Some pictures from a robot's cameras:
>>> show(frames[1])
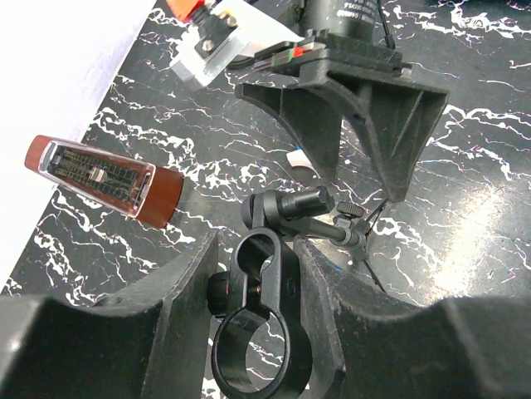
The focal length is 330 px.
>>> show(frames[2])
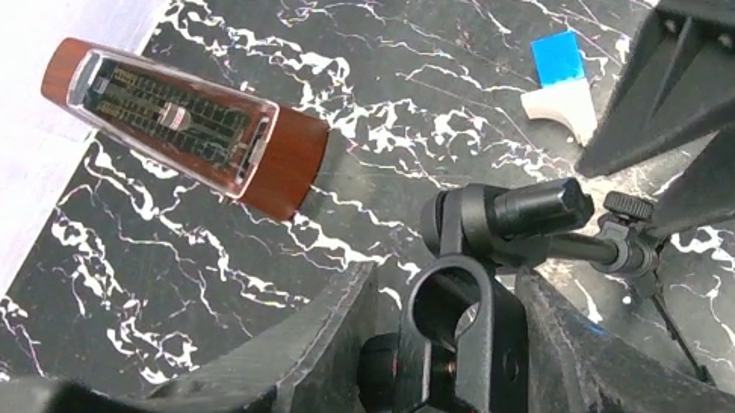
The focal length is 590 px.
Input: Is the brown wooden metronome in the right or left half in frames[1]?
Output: left
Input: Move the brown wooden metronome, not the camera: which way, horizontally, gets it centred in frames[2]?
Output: right
